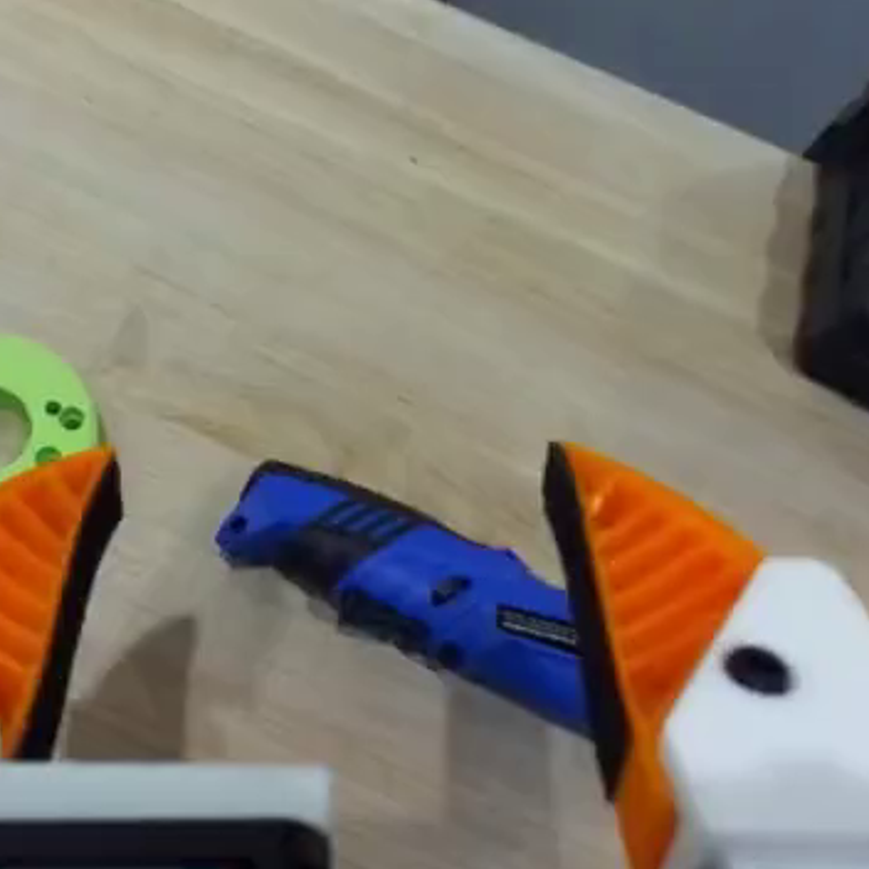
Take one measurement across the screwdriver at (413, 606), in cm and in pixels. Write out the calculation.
Actual size ≈ 5.3 cm
Endpoints: (395, 649), (449, 529)
Size in the image = sqrt((449 - 395)^2 + (649 - 529)^2) = 132 px
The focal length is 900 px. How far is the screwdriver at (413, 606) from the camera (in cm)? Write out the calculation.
Depth = focal length * actual size / size in the image = 900 * 5.3 / 132 = 36.1 cm
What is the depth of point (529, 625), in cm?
33.3
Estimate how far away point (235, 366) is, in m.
0.41
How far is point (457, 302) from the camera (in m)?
0.45
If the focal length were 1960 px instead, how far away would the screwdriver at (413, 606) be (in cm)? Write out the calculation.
Depth = focal length * actual size / size in the image = 1960 * 5.3 / 132 = 78.7 cm
